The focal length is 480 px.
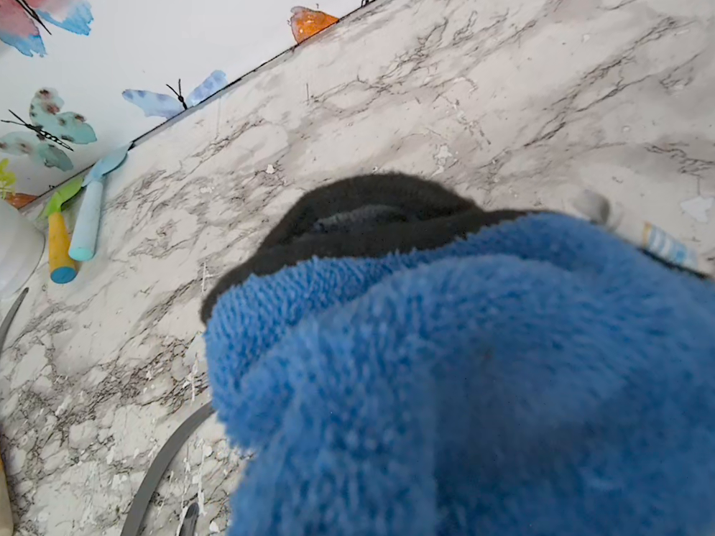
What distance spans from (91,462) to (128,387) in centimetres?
6.1

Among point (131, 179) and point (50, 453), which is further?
point (131, 179)

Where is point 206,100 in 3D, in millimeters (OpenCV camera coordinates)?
(-191, -200, 589)

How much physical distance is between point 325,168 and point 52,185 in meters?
0.534

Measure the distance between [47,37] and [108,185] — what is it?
173 mm

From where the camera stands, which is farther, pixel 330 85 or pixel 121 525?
pixel 330 85

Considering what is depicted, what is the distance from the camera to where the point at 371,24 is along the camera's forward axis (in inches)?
18.63

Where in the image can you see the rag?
(496,420)

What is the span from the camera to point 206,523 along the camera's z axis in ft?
1.144

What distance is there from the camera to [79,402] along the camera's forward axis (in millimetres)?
466

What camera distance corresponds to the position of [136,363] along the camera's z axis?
0.448 meters

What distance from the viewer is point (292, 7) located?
521 mm

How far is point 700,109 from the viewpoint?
28.9cm

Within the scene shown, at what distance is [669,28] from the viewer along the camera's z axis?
1.041 ft

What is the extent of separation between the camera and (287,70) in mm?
516

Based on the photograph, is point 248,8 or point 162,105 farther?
point 162,105

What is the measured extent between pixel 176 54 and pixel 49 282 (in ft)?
0.985

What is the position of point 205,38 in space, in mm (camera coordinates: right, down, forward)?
(-181, -256, 544)
